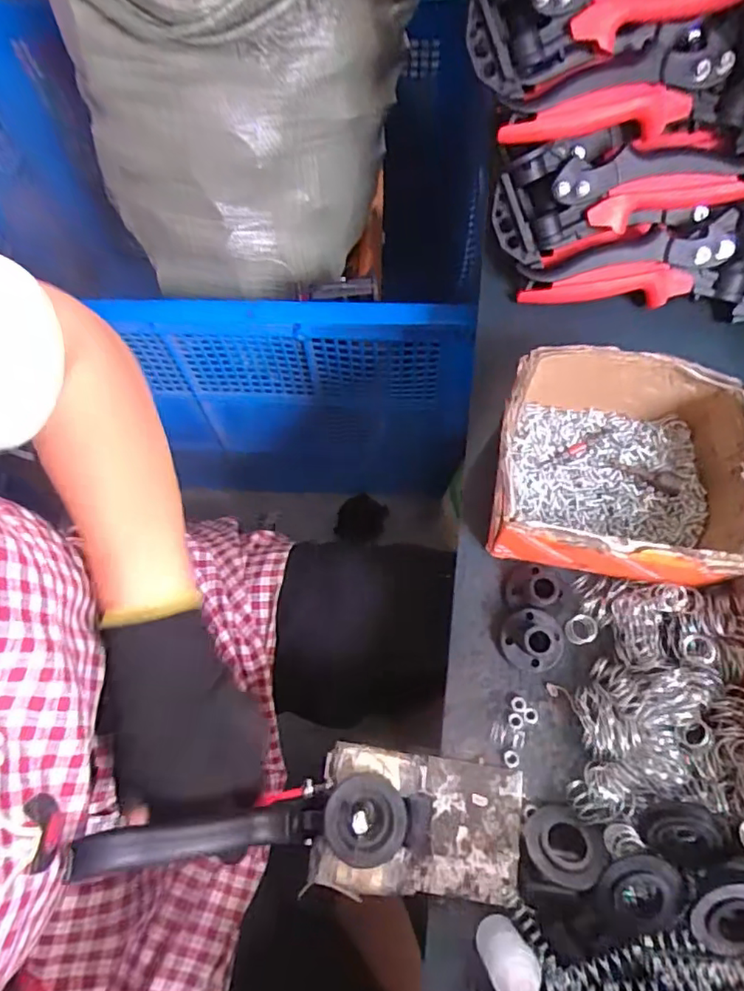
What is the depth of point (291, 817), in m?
0.30
